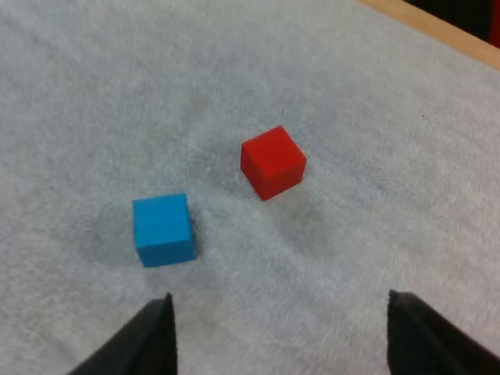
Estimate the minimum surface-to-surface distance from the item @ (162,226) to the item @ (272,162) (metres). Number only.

0.058

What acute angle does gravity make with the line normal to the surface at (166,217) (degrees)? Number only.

2

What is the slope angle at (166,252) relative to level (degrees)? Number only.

90

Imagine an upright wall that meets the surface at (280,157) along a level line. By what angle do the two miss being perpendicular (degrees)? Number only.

1

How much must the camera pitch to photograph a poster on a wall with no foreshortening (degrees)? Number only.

60

